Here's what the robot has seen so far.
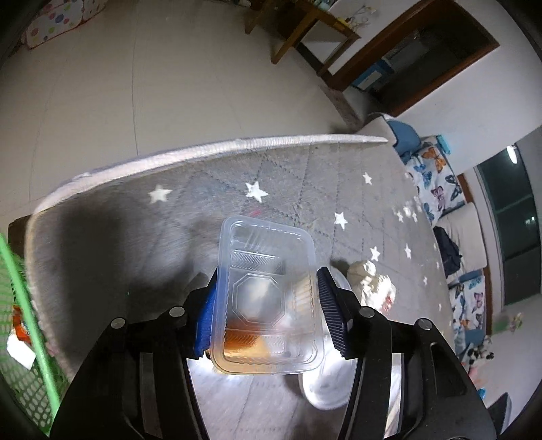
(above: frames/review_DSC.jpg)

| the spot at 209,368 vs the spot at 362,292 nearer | The spot at 209,368. |
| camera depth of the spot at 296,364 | 0.086 m. |
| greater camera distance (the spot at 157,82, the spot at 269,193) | The spot at 157,82. |
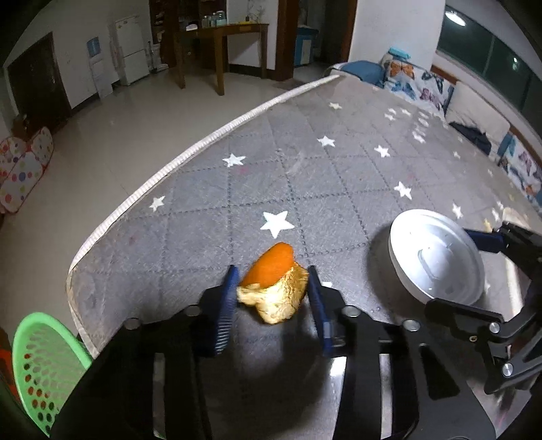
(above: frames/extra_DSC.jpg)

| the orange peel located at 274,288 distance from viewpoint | 0.113 m. |
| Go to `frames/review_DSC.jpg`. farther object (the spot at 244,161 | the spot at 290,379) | The spot at 244,161. |
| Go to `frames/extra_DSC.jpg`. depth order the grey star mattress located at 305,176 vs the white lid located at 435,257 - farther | The grey star mattress. |
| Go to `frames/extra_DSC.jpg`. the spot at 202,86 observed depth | 2.099 m. |
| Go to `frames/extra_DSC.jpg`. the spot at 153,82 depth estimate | 2.455 m. |
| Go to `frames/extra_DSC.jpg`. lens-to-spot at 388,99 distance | 0.384 m. |
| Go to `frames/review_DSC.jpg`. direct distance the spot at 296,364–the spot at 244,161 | 0.169 m. |
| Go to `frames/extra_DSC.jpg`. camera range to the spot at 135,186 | 1.110 m. |
